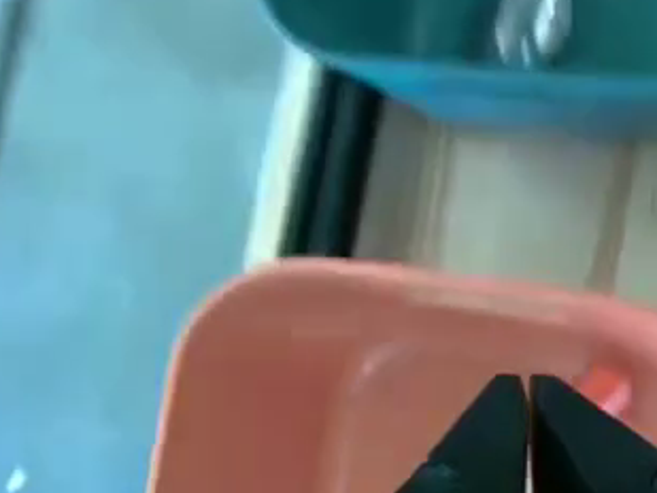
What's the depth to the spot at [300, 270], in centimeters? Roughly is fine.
18 cm

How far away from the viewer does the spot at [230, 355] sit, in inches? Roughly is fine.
8 in

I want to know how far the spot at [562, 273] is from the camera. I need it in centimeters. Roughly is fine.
22 cm

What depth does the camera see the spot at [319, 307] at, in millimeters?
199 mm

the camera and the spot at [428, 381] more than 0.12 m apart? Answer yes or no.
Yes

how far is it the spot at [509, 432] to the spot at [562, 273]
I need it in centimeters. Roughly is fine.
16 cm

